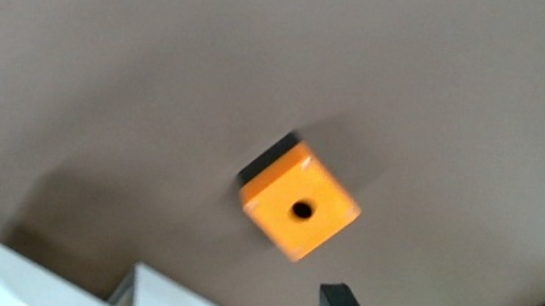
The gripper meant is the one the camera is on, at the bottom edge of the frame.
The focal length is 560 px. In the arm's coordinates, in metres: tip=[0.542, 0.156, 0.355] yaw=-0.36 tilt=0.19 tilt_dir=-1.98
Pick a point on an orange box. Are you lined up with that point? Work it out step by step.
Orange box: pixel (293, 198)
Where the gripper would land: (180, 39)
Gap right in the image ≈ 0.098 m
Gap up in the image ≈ -0.131 m
Image right, in the arm's axes = (cos(yaw), sin(yaw)) = (cos(-0.36), sin(-0.36)) = (0.936, -0.352)
Image up, in the arm's axes = (-sin(yaw), cos(yaw)) = (0.352, 0.936)
Move = gap right × image right + gap up × image up = 0.098 × (0.936, -0.352) + (-0.131) × (0.352, 0.936) = (0.046, -0.157) m
Target = tip + move = (0.542, 0.156) + (0.046, -0.157) = (0.588, -0.001) m
Distance to move = √(0.046² + (-0.157)²) = 0.164 m
Lined up (within 0.02 m)? 0.164 ≥ 0.02, so no
